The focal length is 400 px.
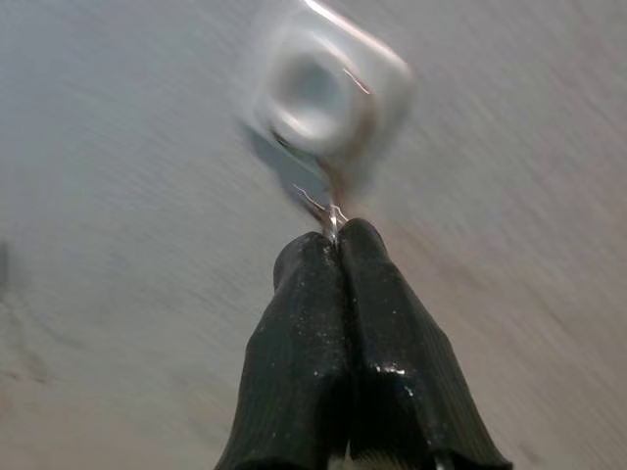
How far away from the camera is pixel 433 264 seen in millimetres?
123

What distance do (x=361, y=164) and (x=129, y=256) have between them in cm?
11.8

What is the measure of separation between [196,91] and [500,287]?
115 mm

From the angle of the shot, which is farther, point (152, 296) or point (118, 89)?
point (152, 296)

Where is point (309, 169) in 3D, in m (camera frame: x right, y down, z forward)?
(-0.001, -0.019, 0.121)

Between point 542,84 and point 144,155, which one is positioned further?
point 144,155

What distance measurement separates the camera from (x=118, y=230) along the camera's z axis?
17.3 centimetres

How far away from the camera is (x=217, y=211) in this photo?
0.486 ft

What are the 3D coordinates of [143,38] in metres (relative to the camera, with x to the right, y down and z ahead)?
(-0.056, -0.065, 0.131)

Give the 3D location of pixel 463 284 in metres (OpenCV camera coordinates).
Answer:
(0.047, 0.016, 0.122)

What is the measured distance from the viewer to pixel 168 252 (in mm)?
167

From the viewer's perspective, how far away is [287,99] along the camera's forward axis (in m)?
0.11

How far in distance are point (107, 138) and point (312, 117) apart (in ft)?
0.30

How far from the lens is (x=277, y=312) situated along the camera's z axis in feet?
0.22

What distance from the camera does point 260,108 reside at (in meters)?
0.12

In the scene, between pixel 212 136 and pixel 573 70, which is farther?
pixel 212 136

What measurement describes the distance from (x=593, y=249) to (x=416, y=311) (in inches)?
2.82

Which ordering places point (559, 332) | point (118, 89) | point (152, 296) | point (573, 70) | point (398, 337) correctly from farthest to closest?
point (152, 296)
point (118, 89)
point (559, 332)
point (573, 70)
point (398, 337)

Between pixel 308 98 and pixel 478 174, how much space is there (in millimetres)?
51

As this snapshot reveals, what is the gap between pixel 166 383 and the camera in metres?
0.20

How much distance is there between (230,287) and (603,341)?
0.416 ft

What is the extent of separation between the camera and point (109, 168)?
0.16 m

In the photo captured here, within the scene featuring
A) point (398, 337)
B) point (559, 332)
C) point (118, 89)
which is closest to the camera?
point (398, 337)
